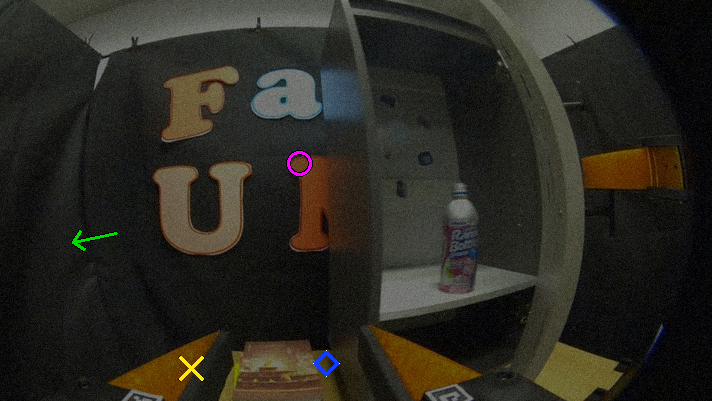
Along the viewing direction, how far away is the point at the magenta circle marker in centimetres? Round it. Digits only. 74
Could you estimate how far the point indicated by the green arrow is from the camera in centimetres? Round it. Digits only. 44
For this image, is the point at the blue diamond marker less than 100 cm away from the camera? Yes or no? Yes.
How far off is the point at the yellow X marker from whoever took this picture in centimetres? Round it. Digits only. 8
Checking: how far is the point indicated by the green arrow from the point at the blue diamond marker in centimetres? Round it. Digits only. 86
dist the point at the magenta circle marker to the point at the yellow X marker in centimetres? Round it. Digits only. 70
